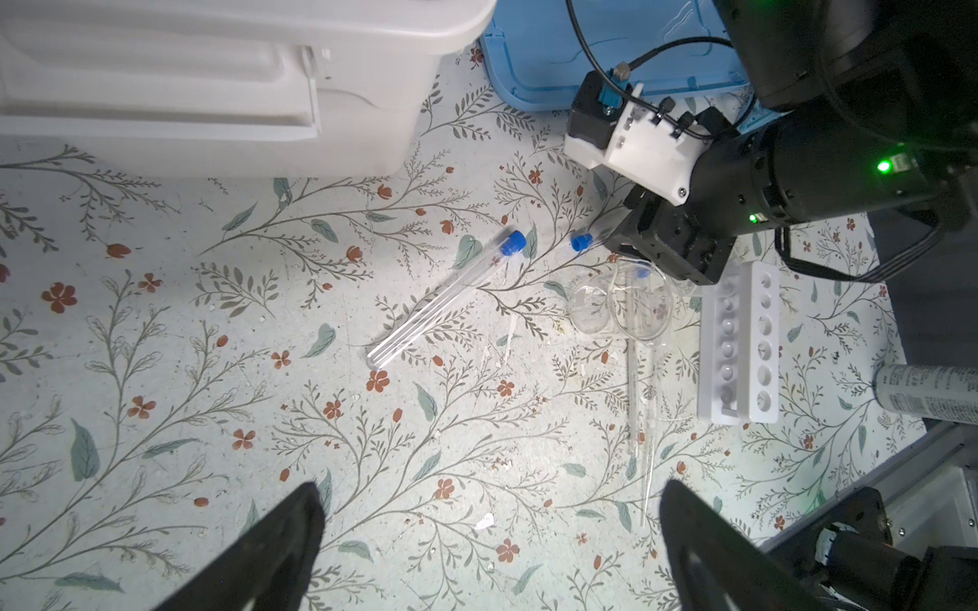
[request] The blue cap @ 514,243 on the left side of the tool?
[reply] nope
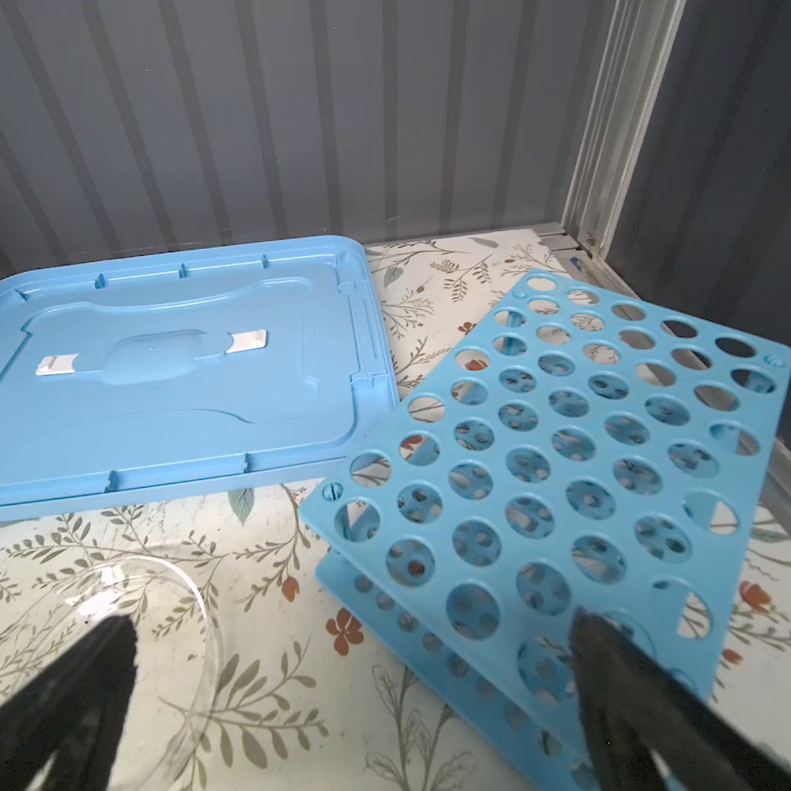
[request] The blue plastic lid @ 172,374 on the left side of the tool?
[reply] yep
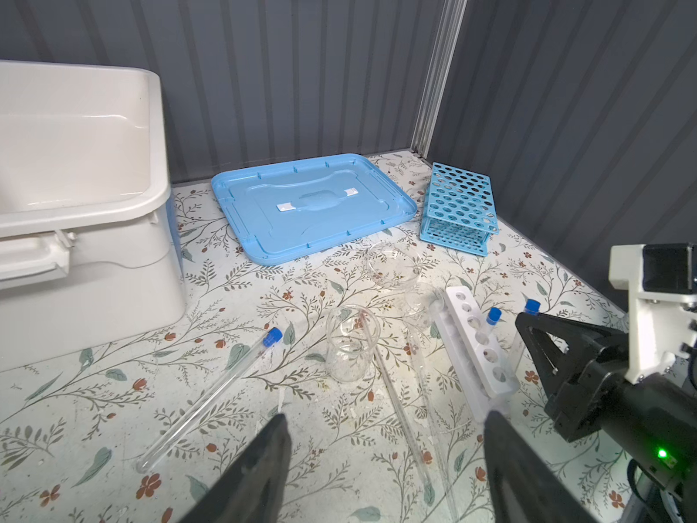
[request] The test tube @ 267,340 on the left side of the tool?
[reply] yep
